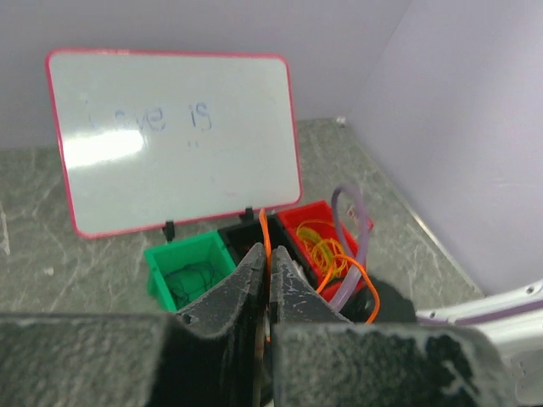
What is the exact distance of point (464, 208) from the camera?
2.828ft

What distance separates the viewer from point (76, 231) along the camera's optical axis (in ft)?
1.946

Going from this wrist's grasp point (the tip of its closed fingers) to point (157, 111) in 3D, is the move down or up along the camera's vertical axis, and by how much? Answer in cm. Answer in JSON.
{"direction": "up", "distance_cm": 17.6}

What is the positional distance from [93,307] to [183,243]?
159 mm

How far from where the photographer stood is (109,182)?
60.9 centimetres

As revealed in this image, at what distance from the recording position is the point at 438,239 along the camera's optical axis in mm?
936

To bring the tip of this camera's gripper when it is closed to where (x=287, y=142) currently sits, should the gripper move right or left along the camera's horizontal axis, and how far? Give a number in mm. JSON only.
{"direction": "right", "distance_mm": 33}

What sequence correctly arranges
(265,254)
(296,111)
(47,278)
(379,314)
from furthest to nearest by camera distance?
(296,111) → (47,278) → (379,314) → (265,254)

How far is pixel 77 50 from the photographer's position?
0.583 m

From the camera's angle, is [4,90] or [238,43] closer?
[4,90]

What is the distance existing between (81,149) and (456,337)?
0.651 meters

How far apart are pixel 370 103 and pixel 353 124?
0.091 m

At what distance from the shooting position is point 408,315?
0.325 metres

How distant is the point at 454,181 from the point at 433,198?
75 mm

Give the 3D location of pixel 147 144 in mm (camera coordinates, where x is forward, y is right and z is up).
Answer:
(632, -211, 100)

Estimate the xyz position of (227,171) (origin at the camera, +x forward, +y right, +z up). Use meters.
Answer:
(0.691, -0.081, 0.060)

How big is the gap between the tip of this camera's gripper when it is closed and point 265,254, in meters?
0.021

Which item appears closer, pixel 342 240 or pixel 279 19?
pixel 342 240

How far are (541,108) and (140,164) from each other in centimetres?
75.9

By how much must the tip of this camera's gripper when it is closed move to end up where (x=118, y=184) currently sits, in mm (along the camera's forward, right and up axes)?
(466, -252, 50)

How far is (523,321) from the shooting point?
31.8 cm

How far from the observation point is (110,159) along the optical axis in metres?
0.609

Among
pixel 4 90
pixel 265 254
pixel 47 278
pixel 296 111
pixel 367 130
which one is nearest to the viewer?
pixel 265 254

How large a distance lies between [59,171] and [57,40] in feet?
0.741

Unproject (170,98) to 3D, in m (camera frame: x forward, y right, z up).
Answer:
(0.643, -0.175, 0.182)

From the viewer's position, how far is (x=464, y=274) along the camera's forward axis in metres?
0.842

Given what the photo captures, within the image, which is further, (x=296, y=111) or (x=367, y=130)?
(x=367, y=130)
